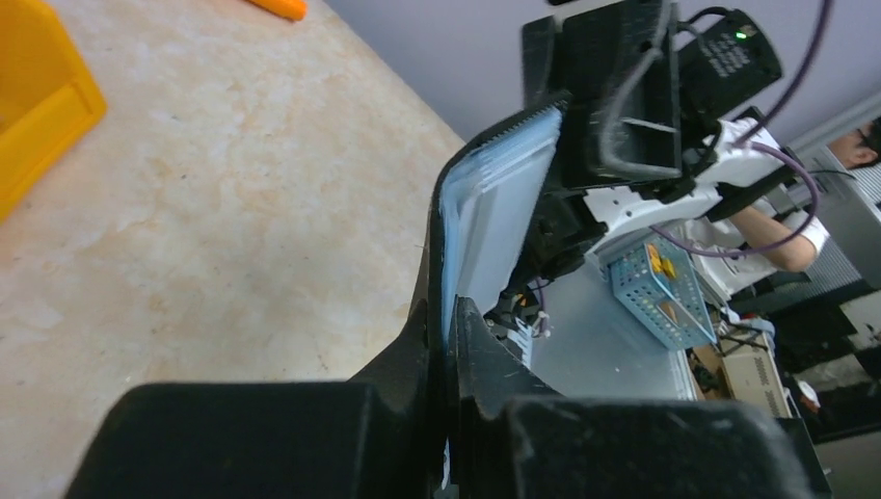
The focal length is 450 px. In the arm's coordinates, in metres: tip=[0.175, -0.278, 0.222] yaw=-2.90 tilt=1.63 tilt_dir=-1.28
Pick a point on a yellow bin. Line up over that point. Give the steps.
Yellow bin: at (53, 106)
Where the gripper would land: (223, 470)
Offset right in the image ≈ -0.173 m
Offset up in the image ≈ 0.150 m
Image right, in the arm's axes = (cos(yaw), sin(yaw)) = (cos(-2.90), sin(-2.90)) = (-0.971, -0.239)
Image up, in the arm's axes = (-sin(yaw), cos(yaw)) = (0.239, -0.971)
Move = offset right × image right + offset up × image up = -0.173 × (-0.971, -0.239) + 0.150 × (0.239, -0.971) = (0.204, -0.104) m
Target = tip + move = (0.175, -0.278) + (0.204, -0.104) = (0.379, -0.382) m
Distance to move = √(0.204² + (-0.104)²) = 0.229 m
Lined up already (within 0.02 m)? 0.229 ≥ 0.02, so no
